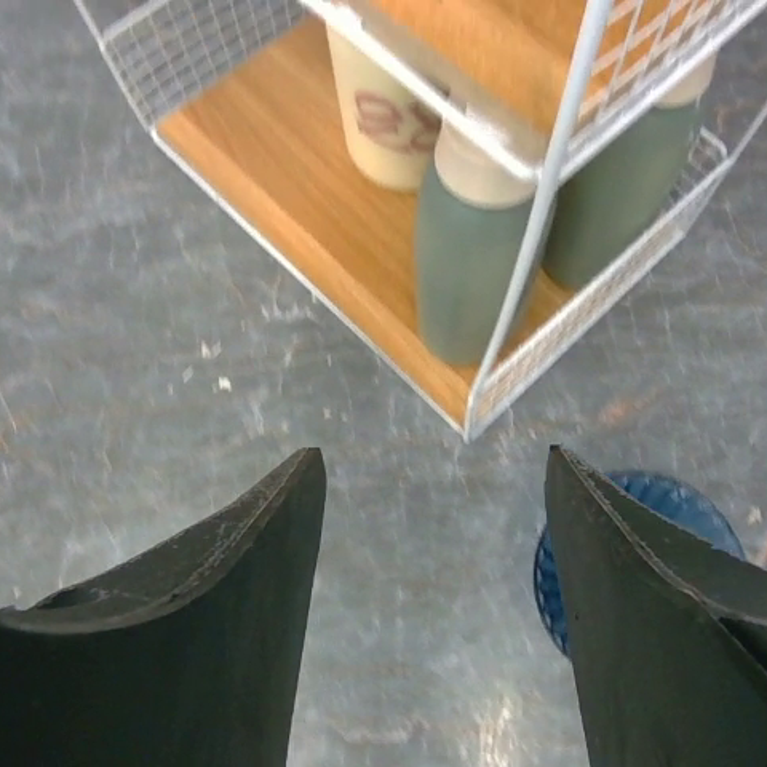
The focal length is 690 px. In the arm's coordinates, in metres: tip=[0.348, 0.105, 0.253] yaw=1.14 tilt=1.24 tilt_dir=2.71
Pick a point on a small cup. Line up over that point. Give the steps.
Small cup: pixel (392, 127)
Where the gripper would land: (436, 572)
Gap right in the picture ≈ -0.023 m
Gap up in the picture ≈ 0.226 m
Picture right, in the arm's axes = (cos(yaw), sin(yaw)) = (cos(1.14), sin(1.14)) = (0.418, 0.909)
Picture up, in the arm's axes = (-sin(yaw), cos(yaw)) = (-0.909, 0.418)
Move = gap right × picture right + gap up × picture up = -0.023 × (0.418, 0.909) + 0.226 × (-0.909, 0.418) = (-0.215, 0.074) m
Target = tip + move = (0.348, 0.105) + (-0.215, 0.074) = (0.133, 0.179) m
Distance to move = √((-0.215)² + 0.074²) = 0.227 m
Lined up before the move (within 0.02 m)? 0.227 ≥ 0.02, so no
